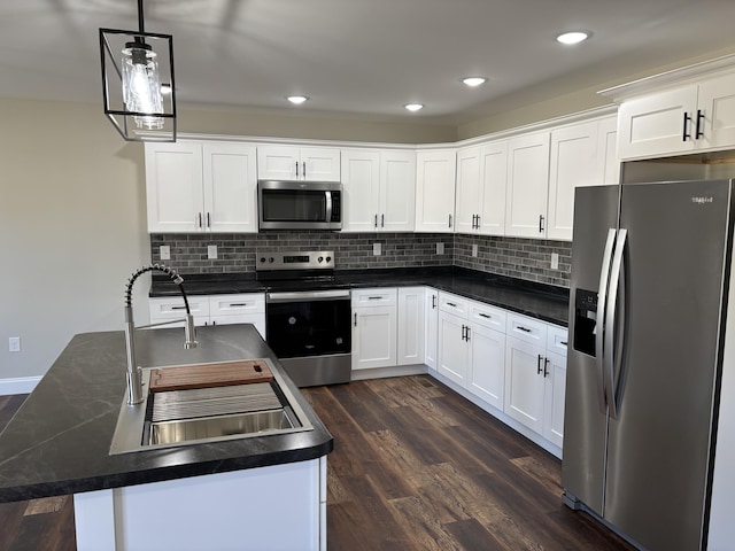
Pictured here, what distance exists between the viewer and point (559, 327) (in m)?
3.18

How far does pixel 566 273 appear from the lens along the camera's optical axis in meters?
4.04

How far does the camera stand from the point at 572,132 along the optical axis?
3.46 m

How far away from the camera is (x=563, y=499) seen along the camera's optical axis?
9.38 ft

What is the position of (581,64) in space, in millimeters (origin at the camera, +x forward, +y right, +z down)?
(3131, 1235, -1215)

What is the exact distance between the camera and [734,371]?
198 centimetres

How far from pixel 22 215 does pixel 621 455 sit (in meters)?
4.59

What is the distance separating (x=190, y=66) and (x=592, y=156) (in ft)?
8.18

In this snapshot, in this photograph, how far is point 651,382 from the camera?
2279 millimetres

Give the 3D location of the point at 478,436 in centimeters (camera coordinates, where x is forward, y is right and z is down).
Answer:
(367, 75, 109)

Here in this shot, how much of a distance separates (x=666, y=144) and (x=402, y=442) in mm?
2323

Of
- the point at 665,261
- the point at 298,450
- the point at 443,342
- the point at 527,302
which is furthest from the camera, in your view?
the point at 443,342

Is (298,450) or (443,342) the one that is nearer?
(298,450)

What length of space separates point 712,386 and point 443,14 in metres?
1.85

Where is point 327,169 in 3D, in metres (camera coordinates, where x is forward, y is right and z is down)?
(4.81, -0.35, -0.94)

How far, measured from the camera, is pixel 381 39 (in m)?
2.71

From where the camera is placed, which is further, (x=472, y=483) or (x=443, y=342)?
(x=443, y=342)

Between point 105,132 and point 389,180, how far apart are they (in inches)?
96.8

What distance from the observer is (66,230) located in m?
4.51

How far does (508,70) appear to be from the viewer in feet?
10.8

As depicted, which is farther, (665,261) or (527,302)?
(527,302)

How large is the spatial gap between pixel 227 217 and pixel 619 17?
3.24 meters

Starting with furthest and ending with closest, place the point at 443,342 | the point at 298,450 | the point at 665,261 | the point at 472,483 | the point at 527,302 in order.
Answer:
the point at 443,342 → the point at 527,302 → the point at 472,483 → the point at 665,261 → the point at 298,450
